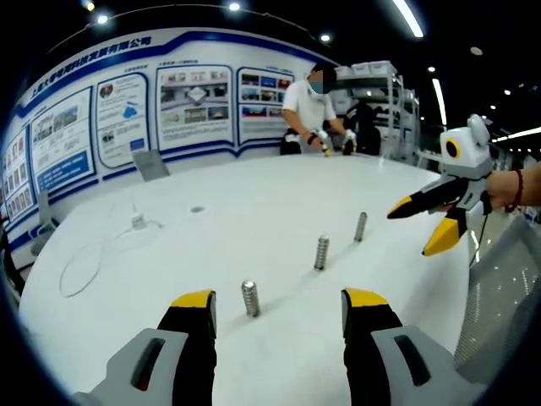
The spot at pixel 172,79: how much farther than the spot at pixel 385,232? Reply in plain English.
Approximately 104 cm.

If you measured from the camera, would the spot at pixel 297,63 or the spot at pixel 207,98 be closer? Reply in plain English.
The nearer one is the spot at pixel 207,98.

From where this photo was taken, how far away is the spot at pixel 313,342? Reply in plain English.
It's roughly 15 cm from the lens.

For this image, determine the depth of the spot at pixel 381,234. Reply in plain English.
33 cm.

Compute the depth of the spot at pixel 155,117 in camera coordinates. Reply in plain English.
146 cm.

What's the 3D distance the spot at pixel 381,234 to the spot at pixel 207,98? Reply in plain English.
The distance is about 221 cm.

